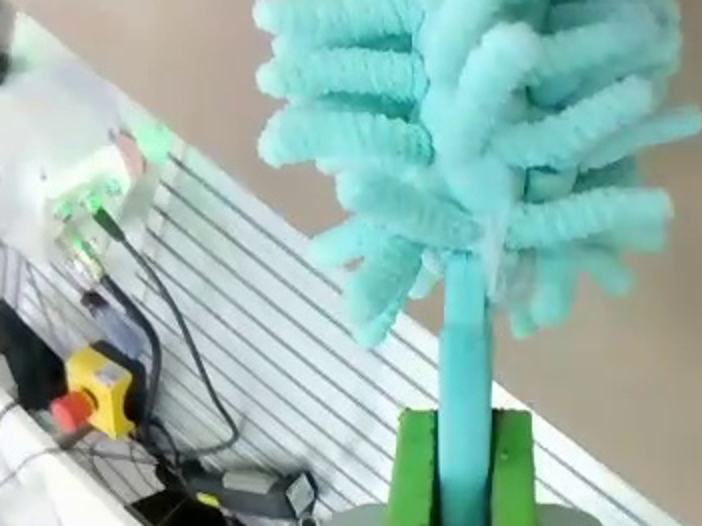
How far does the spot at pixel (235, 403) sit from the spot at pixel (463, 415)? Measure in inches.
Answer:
24.4
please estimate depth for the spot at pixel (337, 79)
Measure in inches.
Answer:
4.4
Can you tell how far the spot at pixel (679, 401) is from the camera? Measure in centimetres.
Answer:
31.4
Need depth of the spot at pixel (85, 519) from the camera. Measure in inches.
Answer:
31.4
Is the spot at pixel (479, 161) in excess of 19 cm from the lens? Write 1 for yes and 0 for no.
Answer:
0
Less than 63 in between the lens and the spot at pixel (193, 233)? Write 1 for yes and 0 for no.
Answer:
1
